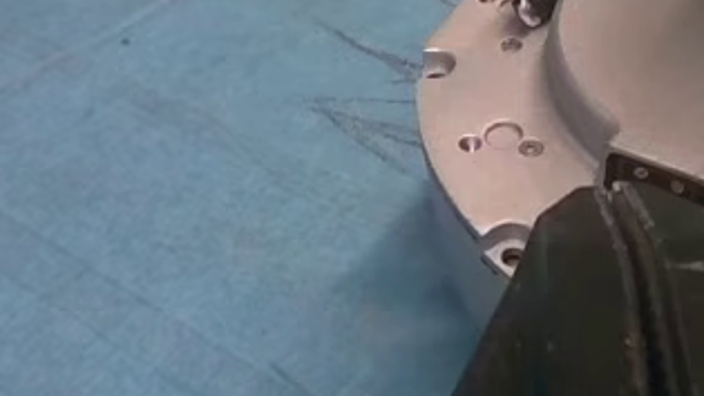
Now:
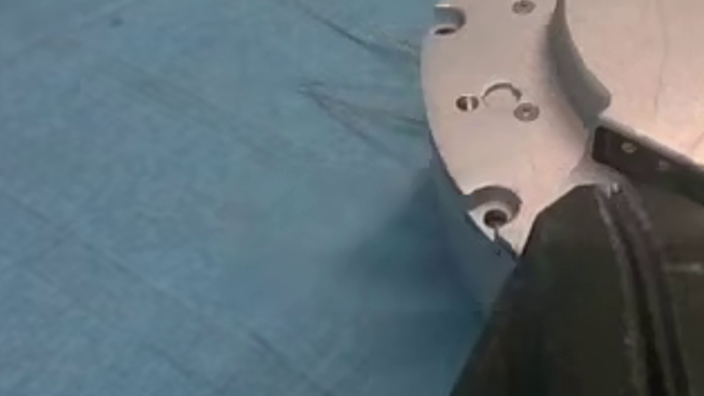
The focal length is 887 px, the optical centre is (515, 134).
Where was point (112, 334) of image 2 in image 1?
[135, 369]
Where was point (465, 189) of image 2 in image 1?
[480, 229]
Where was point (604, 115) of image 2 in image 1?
[615, 142]
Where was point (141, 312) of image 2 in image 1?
[163, 345]
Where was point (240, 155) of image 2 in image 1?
[254, 177]
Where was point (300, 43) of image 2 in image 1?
[310, 56]
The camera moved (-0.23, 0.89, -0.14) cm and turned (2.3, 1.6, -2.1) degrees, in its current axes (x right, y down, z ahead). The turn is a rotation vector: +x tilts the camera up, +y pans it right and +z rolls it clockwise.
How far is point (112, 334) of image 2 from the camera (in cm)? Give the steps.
Same point in image 1: (135, 369)
Lens distortion: small
Corrected for the turn = (135, 369) rotated by (-2.3, -1.6, 2.1) degrees = (92, 396)
Shift in y = 396 - 334 = 62 px
Pixels from centre = 396 - 134 = 262 px
Depth = (focal length * move down - pixels from centre * move ahead) / shift = (887 * 0.89 - 262 * (-0.14)) / 62 = (789.43 - (-36.68)) / 62 = 826.11 / 62 = 13.3 cm
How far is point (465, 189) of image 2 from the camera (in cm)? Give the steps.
Same point in image 1: (480, 229)
Lens distortion: small
Corrected for the turn = (480, 229) rotated by (-2.3, -1.6, 2.1) degrees = (451, 264)
Shift in y = 264 - 189 = 75 px
Pixels from centre = 264 - 134 = 130 px
Depth = (focal length * move down - pixels from centre * move ahead) / shift = (887 * 0.89 - 130 * (-0.14)) / 75 = (789.43 - (-18.2)) / 75 = 807.63 / 75 = 10.8 cm
